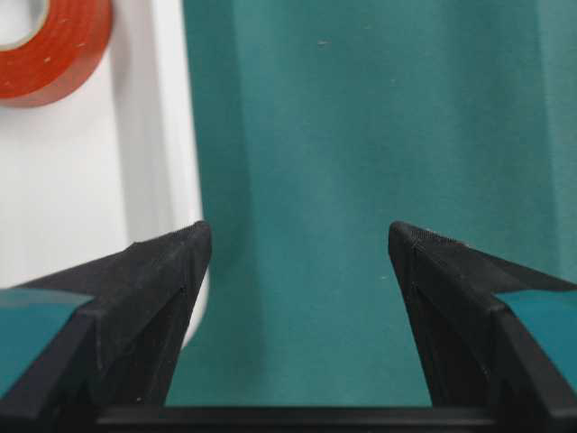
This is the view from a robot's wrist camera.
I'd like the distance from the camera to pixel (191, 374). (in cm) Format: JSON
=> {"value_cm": 23.5}
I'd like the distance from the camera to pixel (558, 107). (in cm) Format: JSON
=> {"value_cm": 22.5}
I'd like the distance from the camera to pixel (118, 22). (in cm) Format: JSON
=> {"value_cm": 23.4}
